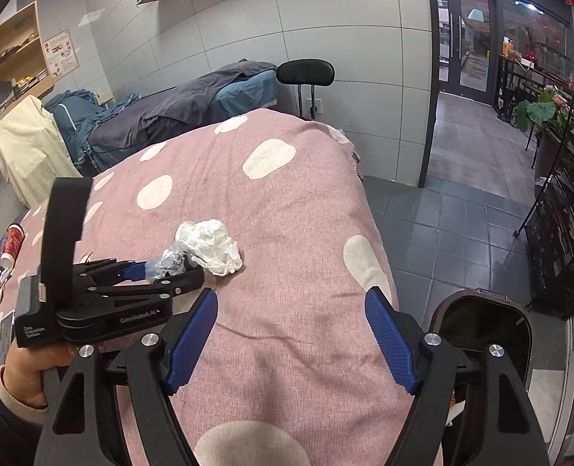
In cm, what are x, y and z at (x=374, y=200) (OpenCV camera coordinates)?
(47.6, -17.4, 124.9)

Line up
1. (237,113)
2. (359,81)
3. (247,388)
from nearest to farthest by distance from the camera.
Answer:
1. (247,388)
2. (237,113)
3. (359,81)

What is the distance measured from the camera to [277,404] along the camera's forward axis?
117 millimetres

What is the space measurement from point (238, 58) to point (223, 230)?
56.25 inches

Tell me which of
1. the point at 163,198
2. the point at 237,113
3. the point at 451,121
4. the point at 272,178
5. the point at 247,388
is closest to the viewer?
the point at 247,388

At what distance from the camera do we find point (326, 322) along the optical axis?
0.15 m

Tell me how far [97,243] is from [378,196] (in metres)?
1.28

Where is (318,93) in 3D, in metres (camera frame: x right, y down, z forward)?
(0.169, -0.754, 1.147)

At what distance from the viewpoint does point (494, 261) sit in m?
0.84

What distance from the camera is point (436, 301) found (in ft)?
2.66

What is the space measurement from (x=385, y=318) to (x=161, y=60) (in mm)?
2192

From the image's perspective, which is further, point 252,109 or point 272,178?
point 252,109

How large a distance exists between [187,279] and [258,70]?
1.08 m

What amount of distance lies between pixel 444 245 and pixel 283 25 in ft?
4.49

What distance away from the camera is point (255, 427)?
107 mm

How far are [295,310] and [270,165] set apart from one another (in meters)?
0.19

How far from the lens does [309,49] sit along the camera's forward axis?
3.180 ft

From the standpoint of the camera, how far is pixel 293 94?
1141 millimetres

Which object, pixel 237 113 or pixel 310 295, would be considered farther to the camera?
pixel 237 113

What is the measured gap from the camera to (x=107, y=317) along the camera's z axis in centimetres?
11.2

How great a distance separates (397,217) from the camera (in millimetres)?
1141

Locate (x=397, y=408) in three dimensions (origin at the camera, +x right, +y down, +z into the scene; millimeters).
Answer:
(68, 110, 110)

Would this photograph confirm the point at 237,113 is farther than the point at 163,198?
Yes
